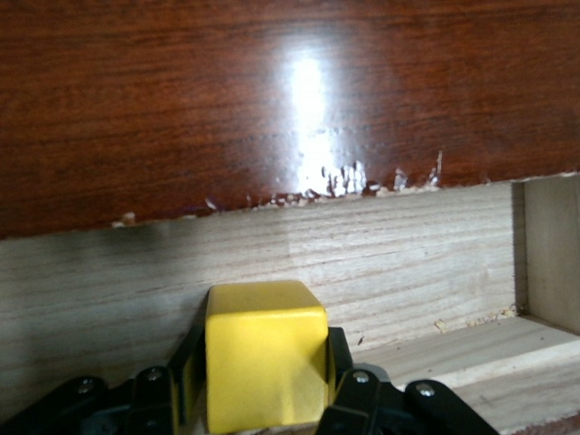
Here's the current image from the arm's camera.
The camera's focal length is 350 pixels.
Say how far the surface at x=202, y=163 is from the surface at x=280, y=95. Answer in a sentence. Measured in 3D, the distance from the surface at x=202, y=163 to the surface at x=280, y=95 is 2.8 centimeters.
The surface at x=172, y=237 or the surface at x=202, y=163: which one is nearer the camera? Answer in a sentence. The nearer to the camera, of the surface at x=172, y=237 and the surface at x=202, y=163, is the surface at x=202, y=163.
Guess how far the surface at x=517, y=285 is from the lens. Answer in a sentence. The surface at x=517, y=285 lies at roughly 21.8 centimeters from the camera.
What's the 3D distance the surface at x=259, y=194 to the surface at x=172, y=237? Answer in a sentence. Between the surface at x=259, y=194 and the surface at x=172, y=237, the distance is 9.5 centimeters.
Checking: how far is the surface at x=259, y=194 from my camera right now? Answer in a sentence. The surface at x=259, y=194 is at a depth of 9.5 centimeters.
